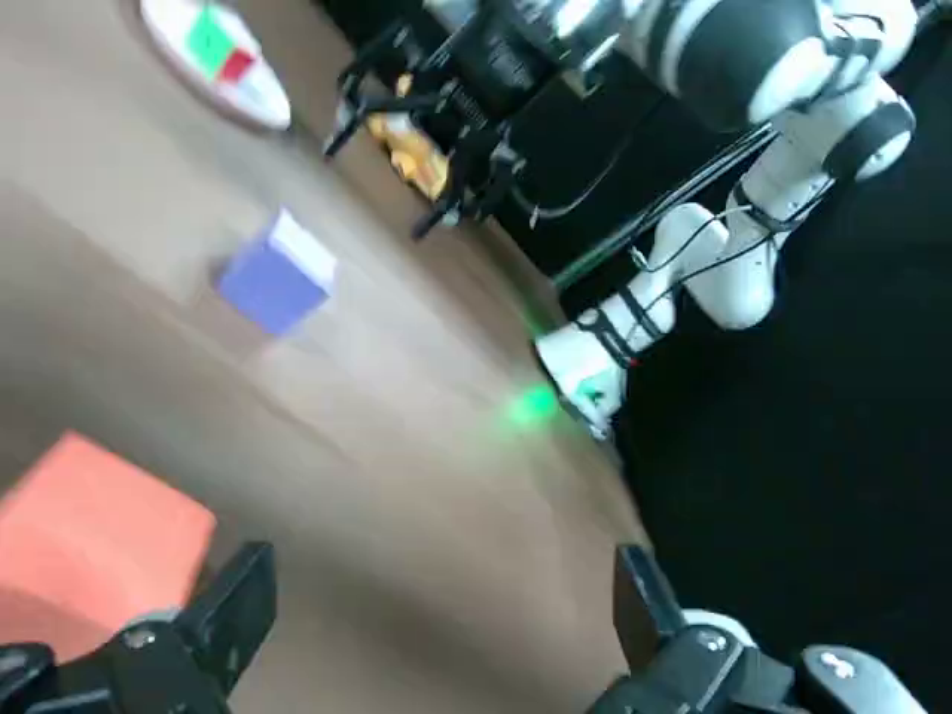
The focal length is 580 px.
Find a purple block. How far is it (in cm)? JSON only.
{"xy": [278, 278], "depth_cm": 42.2}
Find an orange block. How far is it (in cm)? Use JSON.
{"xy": [104, 546], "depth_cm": 19.6}
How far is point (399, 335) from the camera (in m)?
0.649
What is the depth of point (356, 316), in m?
0.591
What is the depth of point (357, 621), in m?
0.351
